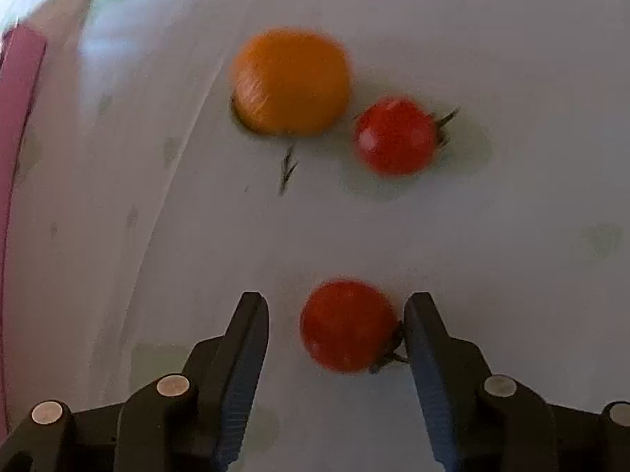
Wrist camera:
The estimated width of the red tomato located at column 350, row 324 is 2.8 cm.
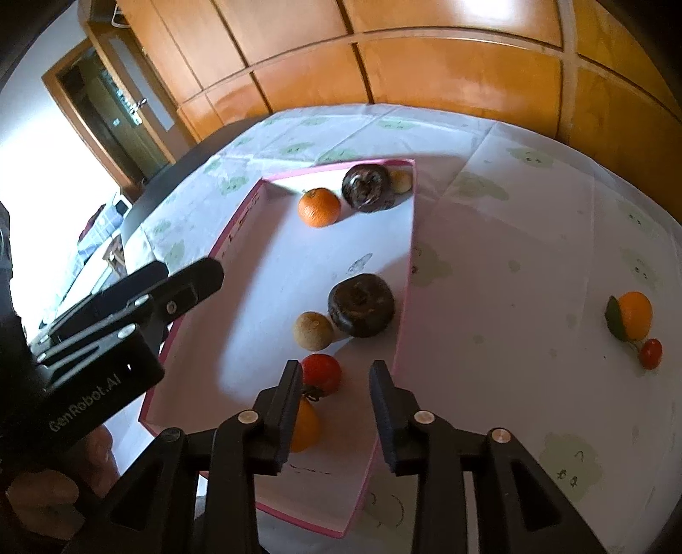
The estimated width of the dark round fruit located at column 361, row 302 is 4.1 cm.
